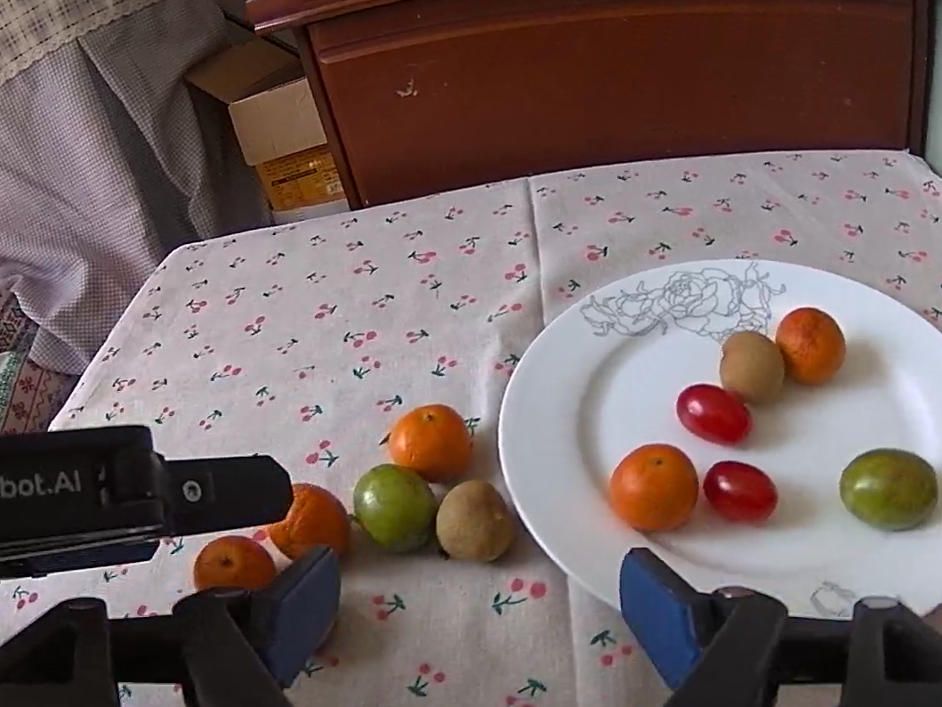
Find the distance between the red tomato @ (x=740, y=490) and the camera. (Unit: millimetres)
Its depth is about 206 millimetres.

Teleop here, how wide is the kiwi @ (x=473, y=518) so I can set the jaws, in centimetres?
Something like 2.6 centimetres.

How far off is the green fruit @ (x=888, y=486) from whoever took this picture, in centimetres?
18.4 centimetres or so.

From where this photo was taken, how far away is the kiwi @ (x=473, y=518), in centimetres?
Around 22.1 centimetres.

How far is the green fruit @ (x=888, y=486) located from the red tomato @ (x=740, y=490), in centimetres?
Estimated: 5.1 centimetres.

